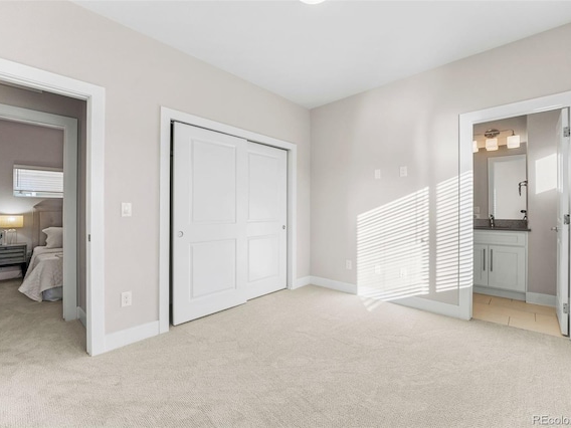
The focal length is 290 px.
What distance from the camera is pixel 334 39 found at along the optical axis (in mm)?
2688

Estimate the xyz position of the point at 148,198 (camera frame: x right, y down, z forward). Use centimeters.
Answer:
(-124, -14, 258)

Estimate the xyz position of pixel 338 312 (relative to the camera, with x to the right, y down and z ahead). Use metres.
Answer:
(0.58, 1.10, 3.24)

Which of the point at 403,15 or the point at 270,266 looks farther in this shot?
the point at 270,266

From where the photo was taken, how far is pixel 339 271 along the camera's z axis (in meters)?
4.15

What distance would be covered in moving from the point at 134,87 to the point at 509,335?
157 inches

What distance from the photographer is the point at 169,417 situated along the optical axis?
1.55 meters

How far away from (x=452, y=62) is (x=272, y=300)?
11.0 ft

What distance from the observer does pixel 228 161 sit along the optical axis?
3302mm

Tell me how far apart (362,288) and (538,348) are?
5.91 feet

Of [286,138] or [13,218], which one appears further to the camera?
[13,218]

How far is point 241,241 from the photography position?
3.51 m

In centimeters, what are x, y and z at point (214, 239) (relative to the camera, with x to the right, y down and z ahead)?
(-79, 28, 318)

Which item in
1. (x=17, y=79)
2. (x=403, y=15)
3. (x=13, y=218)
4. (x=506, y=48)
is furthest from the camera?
(x=13, y=218)

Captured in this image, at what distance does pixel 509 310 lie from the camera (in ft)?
11.2

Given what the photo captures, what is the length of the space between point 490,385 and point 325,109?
11.9 ft

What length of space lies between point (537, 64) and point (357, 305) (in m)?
2.91

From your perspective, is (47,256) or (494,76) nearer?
(494,76)

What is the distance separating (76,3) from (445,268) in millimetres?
4104

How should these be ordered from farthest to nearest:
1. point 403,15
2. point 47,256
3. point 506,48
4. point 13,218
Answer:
1. point 13,218
2. point 47,256
3. point 506,48
4. point 403,15

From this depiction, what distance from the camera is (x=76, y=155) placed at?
301 cm

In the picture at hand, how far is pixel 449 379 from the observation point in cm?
196

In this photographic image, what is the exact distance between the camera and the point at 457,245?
312 cm
